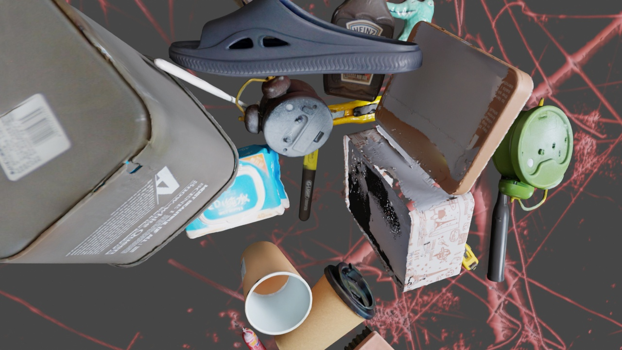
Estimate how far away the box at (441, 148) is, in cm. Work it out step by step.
Edge pixels: (494, 56), (400, 290)
True size ≈ 28.8 cm
Size in pixels = √((494 - 400)² + (290 - 56)²) = 252 px
Focal length ≈ 450 px
Distance from the camera = focal length · true size / size in pixels = 450 · 28.8 / 252 = 51.4 cm
